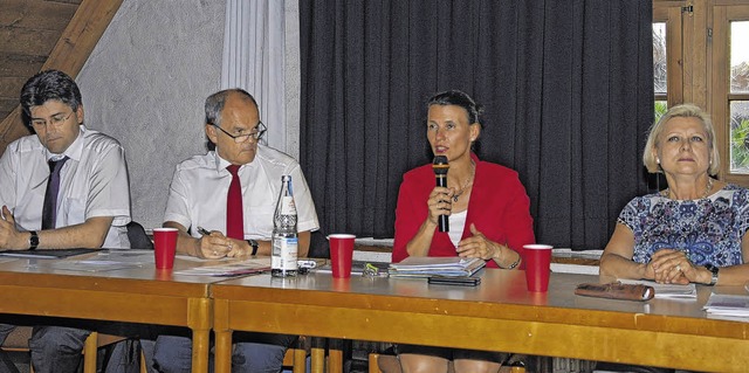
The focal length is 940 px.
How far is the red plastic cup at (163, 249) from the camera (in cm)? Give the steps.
Endpoints: (165, 227), (165, 270)
True size ~ 13.1 cm
Size in the image = 270 - 227 = 43 px
Distance = focal length * true size / size in the image = 940 * 13.1 / 43 = 286.4 cm
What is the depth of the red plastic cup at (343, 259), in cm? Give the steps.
Endpoints: (341, 233), (341, 279)
True size ~ 13.1 cm
Size in the image = 279 - 233 = 46 px
Distance = focal length * true size / size in the image = 940 * 13.1 / 46 = 267.7 cm
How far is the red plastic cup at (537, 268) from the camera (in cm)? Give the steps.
Endpoints: (537, 244), (537, 292)
True size ~ 13.0 cm
Size in the image = 292 - 244 = 48 px
Distance = focal length * true size / size in the image = 940 * 13.0 / 48 = 254.6 cm
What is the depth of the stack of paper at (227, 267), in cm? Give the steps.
Endpoints: (174, 273), (270, 261)
True size ~ 29.6 cm
Size in the image = sqrt((270 - 174)**2 + (273 - 261)**2) = 97 px
Distance = focal length * true size / size in the image = 940 * 29.6 / 97 = 286.8 cm
